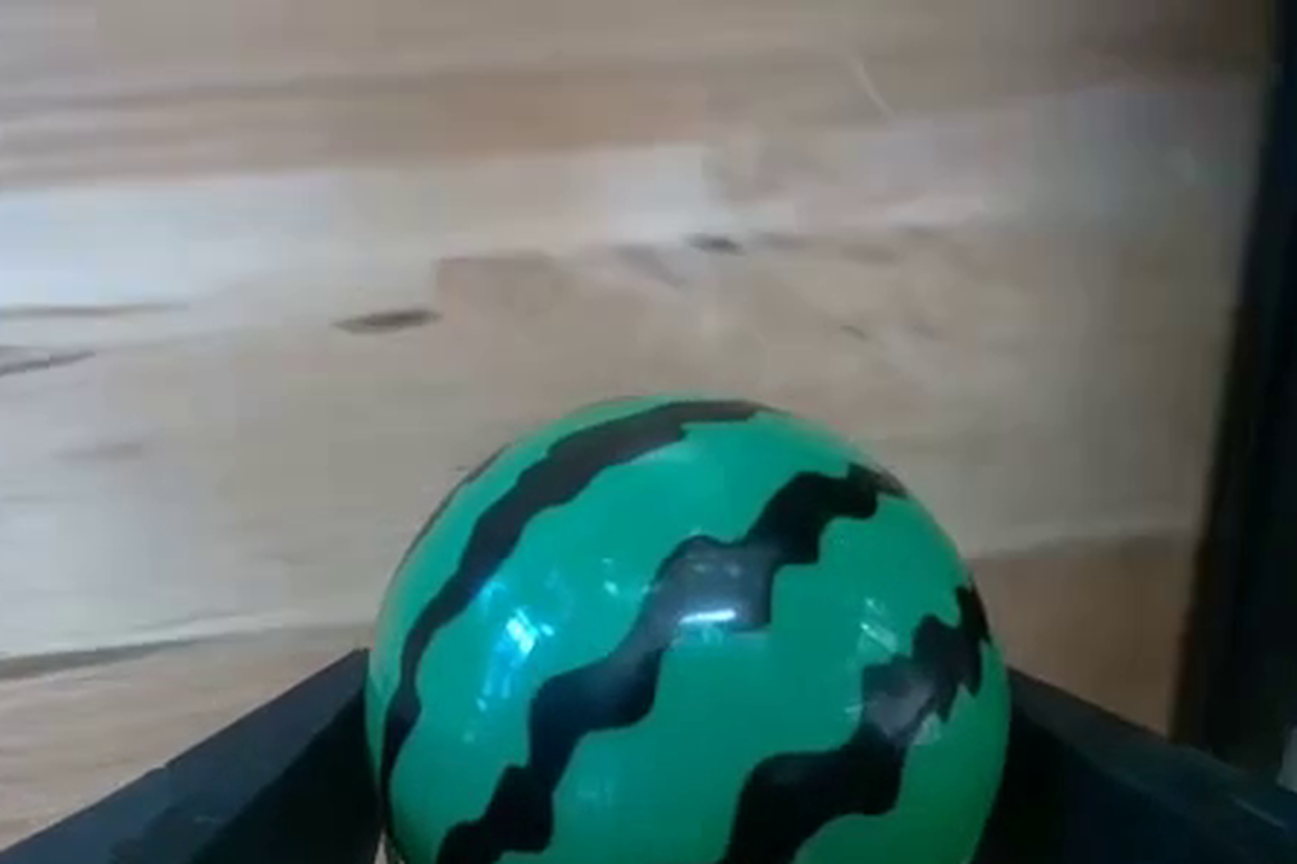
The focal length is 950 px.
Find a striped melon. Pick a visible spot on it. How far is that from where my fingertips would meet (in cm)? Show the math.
Where the fingertips would meet: at (674, 689), depth ≈ 10.9 cm
Striped melon: at (693, 714), depth ≈ 6.8 cm
Forward = object depth - fingertip depth = 6.8 - 10.9 = -4.1 cm
Right of the fingertips ≈ -0.3 cm
Down from the fingertips ≈ -0.5 cm
Straight-line distance = √(forward² + right² + down²) = √((-4.1)² + (-0.3)² + (-0.5)²) = 4.1 cm
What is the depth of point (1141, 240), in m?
0.120
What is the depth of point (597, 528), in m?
0.072
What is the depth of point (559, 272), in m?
0.113
